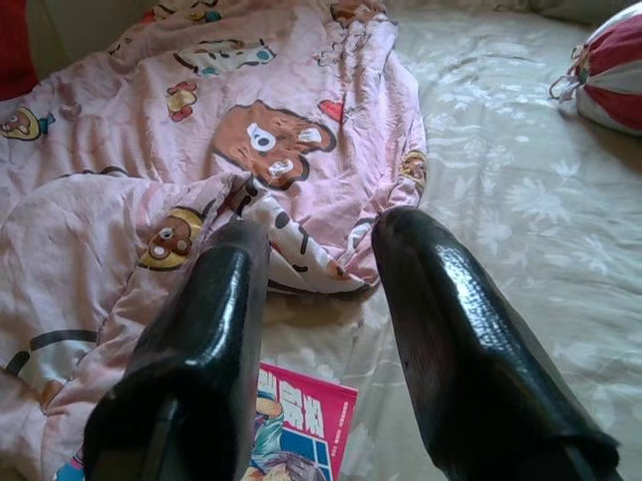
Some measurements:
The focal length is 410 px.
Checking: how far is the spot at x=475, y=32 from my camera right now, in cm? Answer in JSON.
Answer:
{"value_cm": 99.0}
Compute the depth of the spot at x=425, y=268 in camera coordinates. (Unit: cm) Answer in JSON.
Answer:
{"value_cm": 6.9}
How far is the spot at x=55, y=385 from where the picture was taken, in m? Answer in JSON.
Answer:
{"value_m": 0.347}
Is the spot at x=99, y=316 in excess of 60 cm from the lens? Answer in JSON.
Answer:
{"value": false}
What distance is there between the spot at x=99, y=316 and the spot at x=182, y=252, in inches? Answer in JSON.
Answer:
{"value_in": 3.7}
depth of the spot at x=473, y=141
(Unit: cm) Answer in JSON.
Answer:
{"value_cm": 66.8}
